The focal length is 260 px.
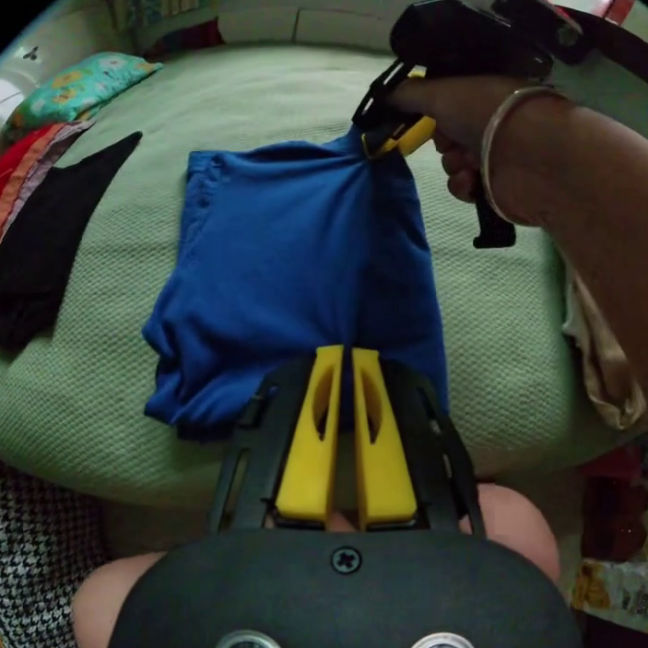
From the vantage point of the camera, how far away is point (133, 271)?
281mm

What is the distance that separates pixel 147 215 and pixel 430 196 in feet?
1.366

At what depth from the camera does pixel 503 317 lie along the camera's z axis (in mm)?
277

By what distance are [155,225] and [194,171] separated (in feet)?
0.320

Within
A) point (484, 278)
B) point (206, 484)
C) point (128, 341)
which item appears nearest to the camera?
point (206, 484)

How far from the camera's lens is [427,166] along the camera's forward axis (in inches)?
15.57

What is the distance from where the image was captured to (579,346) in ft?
0.766

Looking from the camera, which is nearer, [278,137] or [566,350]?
[566,350]

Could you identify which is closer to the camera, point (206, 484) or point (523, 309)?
point (206, 484)

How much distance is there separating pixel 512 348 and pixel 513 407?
0.073 m

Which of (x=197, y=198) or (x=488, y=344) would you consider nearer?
(x=488, y=344)

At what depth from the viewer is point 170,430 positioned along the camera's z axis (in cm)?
22.3

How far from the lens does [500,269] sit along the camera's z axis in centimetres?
30.8

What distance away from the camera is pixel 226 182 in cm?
33.4

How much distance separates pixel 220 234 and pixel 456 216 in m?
0.331

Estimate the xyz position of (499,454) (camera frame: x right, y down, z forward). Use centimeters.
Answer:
(20.3, 14.7, 22.7)

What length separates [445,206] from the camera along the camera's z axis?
35.3cm

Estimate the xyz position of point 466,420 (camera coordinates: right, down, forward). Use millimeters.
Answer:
(150, 98, 230)

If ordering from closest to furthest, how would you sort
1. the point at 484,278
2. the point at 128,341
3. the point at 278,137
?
the point at 128,341 < the point at 484,278 < the point at 278,137

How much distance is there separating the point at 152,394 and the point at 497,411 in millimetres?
376

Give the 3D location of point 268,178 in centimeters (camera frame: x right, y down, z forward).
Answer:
(-7.9, -20.2, 32.8)

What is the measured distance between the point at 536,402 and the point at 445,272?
0.201 m

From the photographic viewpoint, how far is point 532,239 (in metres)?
0.337
